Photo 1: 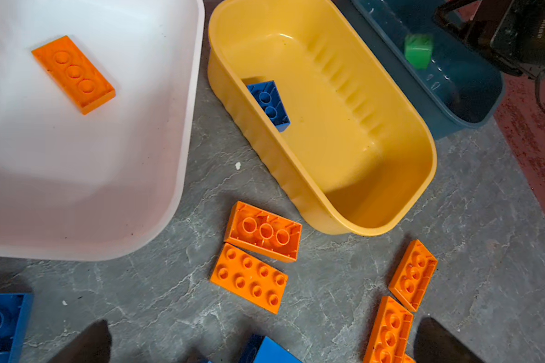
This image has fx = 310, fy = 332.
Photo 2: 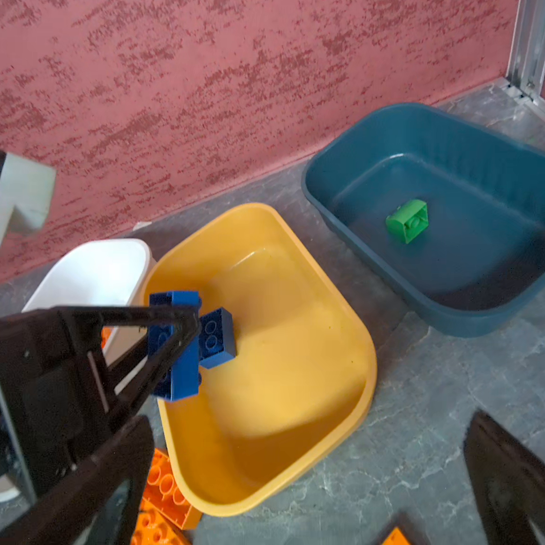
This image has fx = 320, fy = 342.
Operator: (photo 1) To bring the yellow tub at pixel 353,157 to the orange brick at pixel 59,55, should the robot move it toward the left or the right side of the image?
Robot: left
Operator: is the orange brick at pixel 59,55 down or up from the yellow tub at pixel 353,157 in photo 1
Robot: up
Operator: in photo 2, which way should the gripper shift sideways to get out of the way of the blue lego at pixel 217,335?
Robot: right
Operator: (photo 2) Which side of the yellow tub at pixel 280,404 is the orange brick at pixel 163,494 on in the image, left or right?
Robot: left
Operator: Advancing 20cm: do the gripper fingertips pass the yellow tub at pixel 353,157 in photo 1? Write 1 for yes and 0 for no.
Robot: 0
